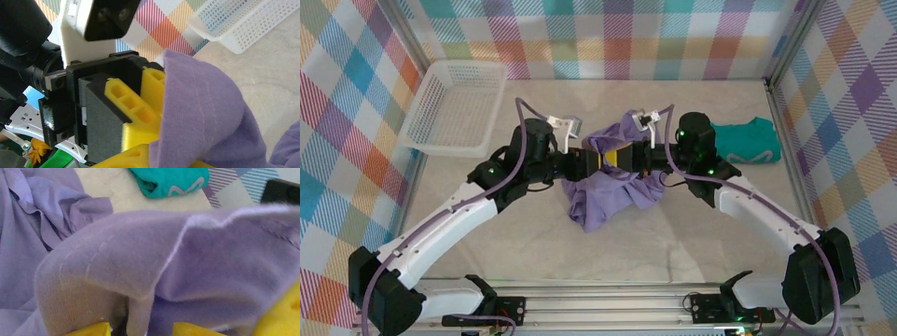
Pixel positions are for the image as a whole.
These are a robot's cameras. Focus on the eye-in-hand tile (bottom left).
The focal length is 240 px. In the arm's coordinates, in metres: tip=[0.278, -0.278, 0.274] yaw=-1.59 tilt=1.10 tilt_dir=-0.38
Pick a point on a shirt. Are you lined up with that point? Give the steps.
Shirt: pixel (5, 221)
Going straight down, the gripper lands at: (141, 334)
Error right in the picture ≈ -0.058 m
Error up in the picture ≈ 0.151 m
Picture right, in the arm's axes = (cos(yaw), sin(yaw)) = (cos(-1.59), sin(-1.59)) = (-0.019, -1.000)
Picture up, in the arm's axes = (-sin(yaw), cos(yaw)) = (1.000, -0.019)
Move = error right × picture right + error up × picture up = -0.058 × (-0.019, -1.000) + 0.151 × (1.000, -0.019) = (0.152, 0.055) m
New position = tip + move = (0.278, -0.278) + (0.152, 0.055) = (0.430, -0.223) m
Distance to move = √(0.152² + 0.055²) = 0.162 m
Lined up (within 0.02 m)? 0.162 ≥ 0.02, so no
